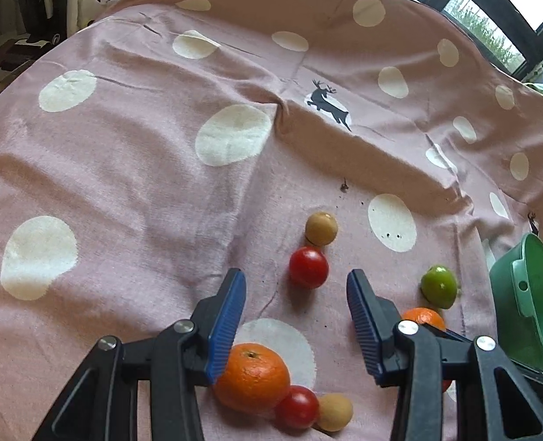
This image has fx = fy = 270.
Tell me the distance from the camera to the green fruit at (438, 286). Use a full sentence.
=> The range from the camera to the green fruit at (438, 286) is 21.0 cm.
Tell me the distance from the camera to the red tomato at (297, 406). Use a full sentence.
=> The range from the camera to the red tomato at (297, 406) is 12.7 cm.
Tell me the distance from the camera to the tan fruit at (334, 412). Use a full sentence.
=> The range from the camera to the tan fruit at (334, 412) is 13.3 cm.
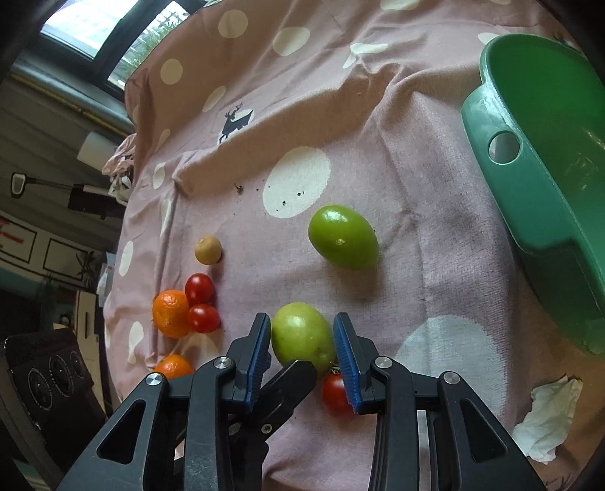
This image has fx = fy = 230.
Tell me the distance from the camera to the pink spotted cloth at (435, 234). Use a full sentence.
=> The range from the camera to the pink spotted cloth at (435, 234) is 10.9 cm.
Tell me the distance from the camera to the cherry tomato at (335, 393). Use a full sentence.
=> The range from the camera to the cherry tomato at (335, 393) is 10.7 cm.
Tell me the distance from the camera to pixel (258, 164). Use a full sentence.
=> The range from the camera to pixel (258, 164) is 22.1 cm.
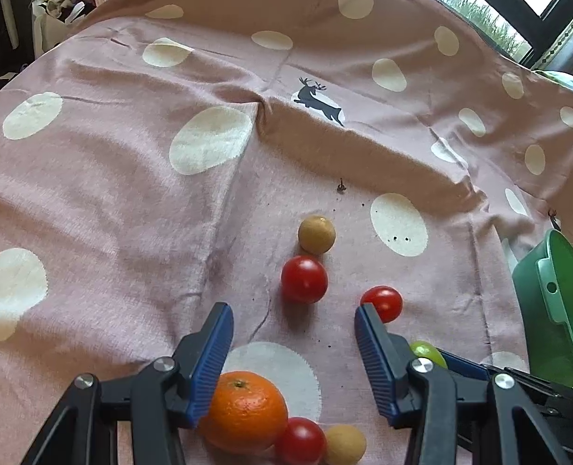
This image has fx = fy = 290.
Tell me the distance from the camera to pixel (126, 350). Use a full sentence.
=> The range from the camera to pixel (126, 350) is 10.8 cm.
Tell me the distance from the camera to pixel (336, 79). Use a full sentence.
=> The range from the camera to pixel (336, 79) is 37.2 cm.
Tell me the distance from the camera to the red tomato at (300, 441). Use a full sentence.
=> The range from the camera to the red tomato at (300, 441) is 11.2 cm.
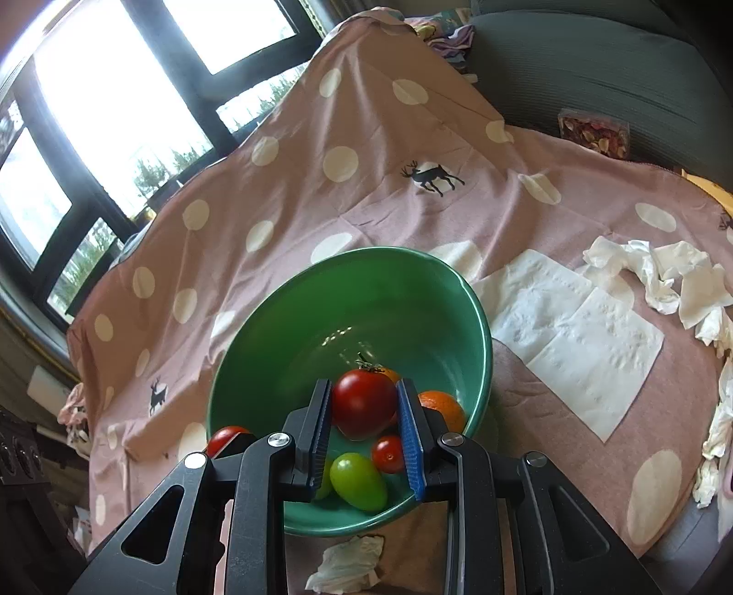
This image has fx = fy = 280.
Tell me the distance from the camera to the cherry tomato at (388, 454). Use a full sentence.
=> The range from the camera to the cherry tomato at (388, 454) is 16.5 cm.
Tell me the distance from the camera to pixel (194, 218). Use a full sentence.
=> The range from the camera to pixel (194, 218) is 50.0 cm.
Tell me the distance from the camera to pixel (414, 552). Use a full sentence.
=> The range from the camera to pixel (414, 552) is 13.4 cm.
